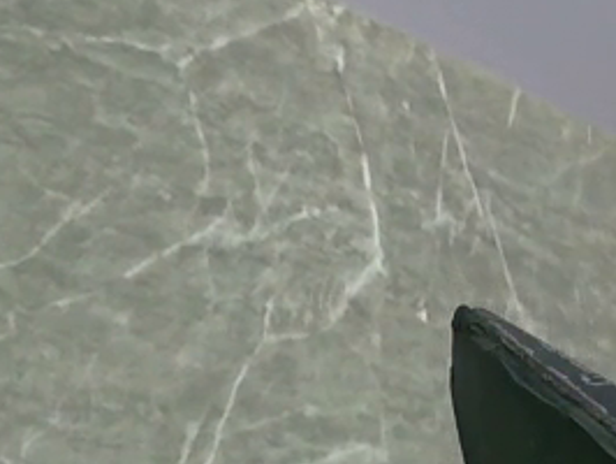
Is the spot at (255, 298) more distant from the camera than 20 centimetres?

Yes.

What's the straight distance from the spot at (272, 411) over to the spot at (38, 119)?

About 20.7 centimetres.

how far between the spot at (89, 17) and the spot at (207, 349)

About 23.9 centimetres.

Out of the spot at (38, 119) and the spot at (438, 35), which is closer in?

The spot at (38, 119).

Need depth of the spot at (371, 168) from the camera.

About 63.2 centimetres.

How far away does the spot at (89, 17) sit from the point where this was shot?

About 57.0 centimetres.

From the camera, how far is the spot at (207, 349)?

About 47.0 centimetres.

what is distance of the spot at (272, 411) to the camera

About 46.9 centimetres.

